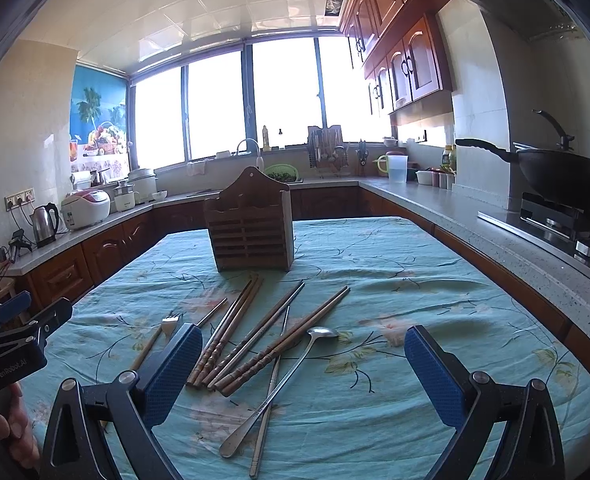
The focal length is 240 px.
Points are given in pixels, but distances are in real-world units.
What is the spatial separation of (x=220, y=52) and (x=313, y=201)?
193.5 centimetres

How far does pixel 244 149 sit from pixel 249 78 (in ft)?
2.495

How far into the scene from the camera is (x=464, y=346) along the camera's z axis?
18.4cm

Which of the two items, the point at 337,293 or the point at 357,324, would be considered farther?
the point at 337,293

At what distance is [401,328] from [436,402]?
0.182 meters

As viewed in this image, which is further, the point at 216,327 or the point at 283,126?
the point at 283,126

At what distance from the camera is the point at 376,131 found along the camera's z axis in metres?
2.214

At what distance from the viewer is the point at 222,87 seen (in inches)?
80.55

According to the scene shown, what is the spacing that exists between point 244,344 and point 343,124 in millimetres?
2419

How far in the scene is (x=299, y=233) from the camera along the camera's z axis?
599 mm

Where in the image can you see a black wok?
(562, 174)

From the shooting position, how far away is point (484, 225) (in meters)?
0.397

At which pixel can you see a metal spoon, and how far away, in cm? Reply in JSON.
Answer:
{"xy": [281, 386], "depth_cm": 17.7}

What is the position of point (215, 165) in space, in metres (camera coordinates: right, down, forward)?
(-0.748, -0.702, 2.131)

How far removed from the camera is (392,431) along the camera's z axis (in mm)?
122

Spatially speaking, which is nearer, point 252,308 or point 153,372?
point 153,372

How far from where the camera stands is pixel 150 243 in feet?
4.795

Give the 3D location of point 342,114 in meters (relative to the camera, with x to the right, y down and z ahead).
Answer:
(0.467, -1.281, 2.197)

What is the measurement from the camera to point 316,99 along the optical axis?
214.4cm
